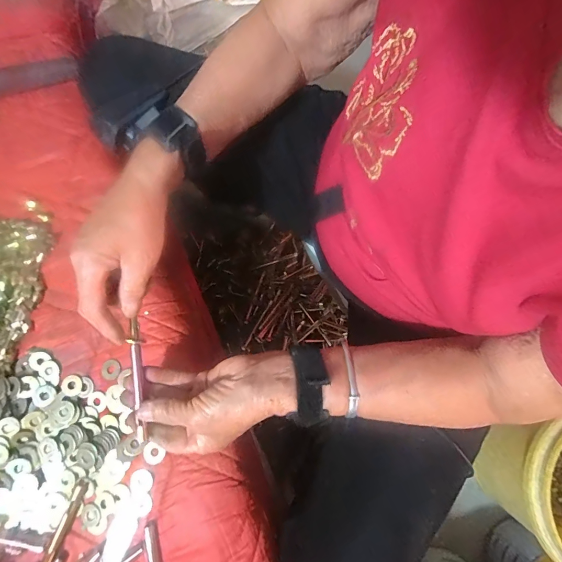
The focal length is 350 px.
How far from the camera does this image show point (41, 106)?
438 millimetres

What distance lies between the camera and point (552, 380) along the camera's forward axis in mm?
242

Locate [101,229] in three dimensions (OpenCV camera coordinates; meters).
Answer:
(-0.138, -0.040, 0.273)

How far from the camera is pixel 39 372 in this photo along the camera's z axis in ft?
1.265

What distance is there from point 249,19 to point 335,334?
21.19 inches

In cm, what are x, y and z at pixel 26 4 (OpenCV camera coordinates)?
(-33.2, -36.2, 46.3)

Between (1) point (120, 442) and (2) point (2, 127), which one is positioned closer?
(1) point (120, 442)

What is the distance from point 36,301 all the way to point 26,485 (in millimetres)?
192

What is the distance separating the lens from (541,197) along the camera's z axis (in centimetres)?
18.3

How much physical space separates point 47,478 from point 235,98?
42.0cm

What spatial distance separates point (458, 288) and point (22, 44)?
23.39 inches

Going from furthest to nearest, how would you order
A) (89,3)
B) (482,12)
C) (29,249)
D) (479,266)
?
(89,3) → (29,249) → (479,266) → (482,12)

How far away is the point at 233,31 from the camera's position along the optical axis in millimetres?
311

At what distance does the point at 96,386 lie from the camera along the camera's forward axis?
1.269 ft

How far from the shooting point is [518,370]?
10.31 inches

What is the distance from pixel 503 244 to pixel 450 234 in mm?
36

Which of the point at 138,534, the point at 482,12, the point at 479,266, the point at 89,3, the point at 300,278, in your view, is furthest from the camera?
the point at 300,278

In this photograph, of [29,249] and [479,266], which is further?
[29,249]

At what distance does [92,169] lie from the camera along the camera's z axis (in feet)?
1.402

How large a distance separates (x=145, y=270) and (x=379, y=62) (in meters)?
0.242

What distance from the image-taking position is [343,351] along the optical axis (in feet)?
1.069

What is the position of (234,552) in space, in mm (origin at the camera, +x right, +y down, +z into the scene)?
(-46, 266, 347)

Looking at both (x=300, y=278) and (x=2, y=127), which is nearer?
(x=2, y=127)
